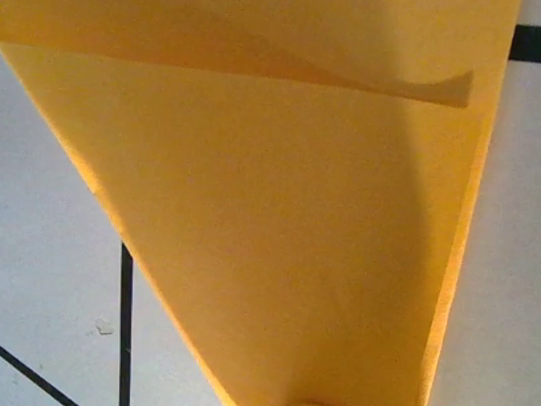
which is deeper the surface at (512, 335) or the surface at (239, 323)
Answer: surface at (239, 323)
How far back from the lens is the paper at (291, 222)? Use mm.
Answer: 82
Camera-to-surface at (497, 268) range? Use mm.
Answer: 67
Find the distance between the paper at (291, 222) and the surface at (300, 396). Use mm.
Answer: 30
what depth is the surface at (300, 396) at
Use mm.
Answer: 87
please estimate depth for the surface at (150, 29)
Use mm.
Answer: 94
